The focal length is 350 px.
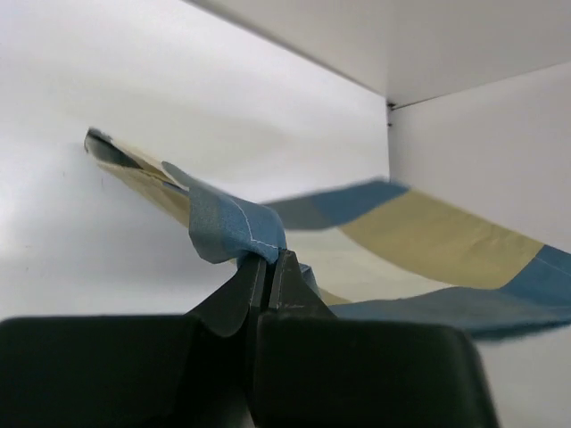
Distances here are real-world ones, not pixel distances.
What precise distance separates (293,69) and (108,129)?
414 millimetres

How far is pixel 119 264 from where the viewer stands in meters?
0.473

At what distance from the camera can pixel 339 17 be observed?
62.2 centimetres

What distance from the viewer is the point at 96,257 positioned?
0.454 metres

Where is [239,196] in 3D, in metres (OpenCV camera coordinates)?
(-0.081, -0.036, 0.618)

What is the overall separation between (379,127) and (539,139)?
36.8 cm

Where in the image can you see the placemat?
(236, 227)

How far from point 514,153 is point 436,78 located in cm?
25.6

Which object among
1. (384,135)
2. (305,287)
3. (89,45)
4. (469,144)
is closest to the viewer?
(305,287)

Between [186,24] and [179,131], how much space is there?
18.2 cm

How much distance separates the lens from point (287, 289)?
0.098 m

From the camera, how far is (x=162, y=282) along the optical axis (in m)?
0.513

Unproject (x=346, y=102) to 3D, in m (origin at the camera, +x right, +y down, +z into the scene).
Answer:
(0.150, -0.284, 0.861)

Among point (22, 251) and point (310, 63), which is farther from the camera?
point (310, 63)

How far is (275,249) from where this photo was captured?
13.7cm

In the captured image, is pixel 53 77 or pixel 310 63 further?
pixel 310 63

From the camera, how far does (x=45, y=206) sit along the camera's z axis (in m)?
0.419

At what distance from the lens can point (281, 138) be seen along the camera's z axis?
27.49 inches
